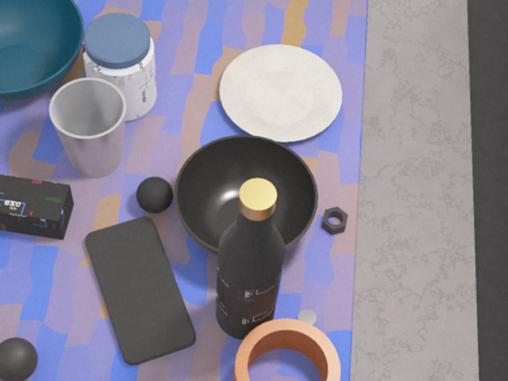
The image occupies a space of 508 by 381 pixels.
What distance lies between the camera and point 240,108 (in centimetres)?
104.3

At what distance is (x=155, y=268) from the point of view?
931 mm

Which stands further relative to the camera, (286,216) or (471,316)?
(471,316)

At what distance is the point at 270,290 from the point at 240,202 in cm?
13.0

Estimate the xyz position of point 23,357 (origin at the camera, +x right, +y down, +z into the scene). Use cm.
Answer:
(-21.5, 15.6, 84.0)

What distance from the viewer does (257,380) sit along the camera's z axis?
88.2 centimetres

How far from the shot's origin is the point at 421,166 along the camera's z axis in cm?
178.1

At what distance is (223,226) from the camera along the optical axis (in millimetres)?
967

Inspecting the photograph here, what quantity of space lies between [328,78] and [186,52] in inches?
6.94

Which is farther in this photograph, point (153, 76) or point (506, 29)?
point (506, 29)

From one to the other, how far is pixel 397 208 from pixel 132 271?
895 millimetres

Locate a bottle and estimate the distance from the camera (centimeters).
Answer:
(249, 263), 77.5 centimeters

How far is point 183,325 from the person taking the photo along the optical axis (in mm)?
900

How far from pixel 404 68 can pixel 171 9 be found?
887mm

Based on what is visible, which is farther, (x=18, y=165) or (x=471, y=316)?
(x=471, y=316)

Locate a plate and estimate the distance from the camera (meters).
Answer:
[280, 93], 1.067 meters

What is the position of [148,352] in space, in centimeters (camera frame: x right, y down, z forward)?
(-10.3, 15.8, 88.3)

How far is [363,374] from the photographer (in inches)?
60.86

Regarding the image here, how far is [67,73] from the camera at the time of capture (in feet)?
3.31
